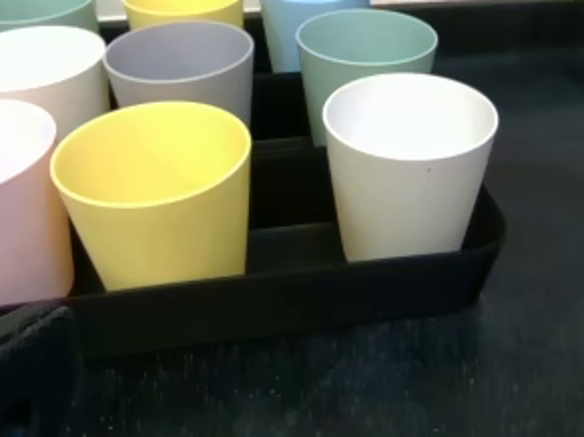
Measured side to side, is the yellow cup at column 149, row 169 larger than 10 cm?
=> No.
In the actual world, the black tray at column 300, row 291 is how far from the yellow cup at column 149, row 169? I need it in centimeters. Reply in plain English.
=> The segment joining the black tray at column 300, row 291 and the yellow cup at column 149, row 169 has a length of 8.9 cm.
